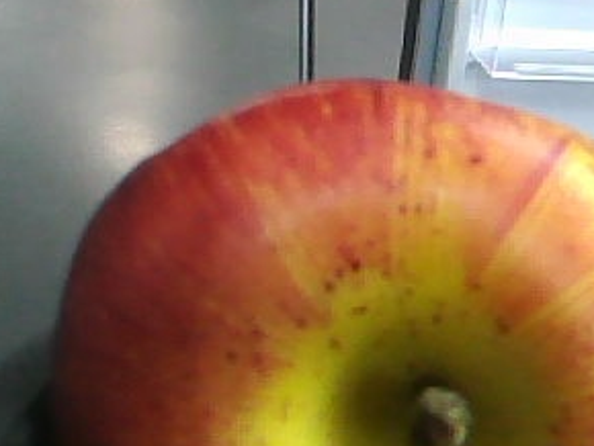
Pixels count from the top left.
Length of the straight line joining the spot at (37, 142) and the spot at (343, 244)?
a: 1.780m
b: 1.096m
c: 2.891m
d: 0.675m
c
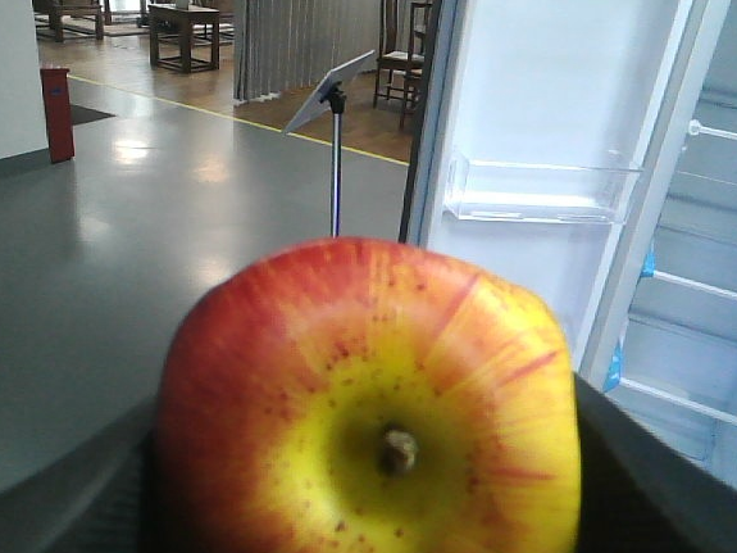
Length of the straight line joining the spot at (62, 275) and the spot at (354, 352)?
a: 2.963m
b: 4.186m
a
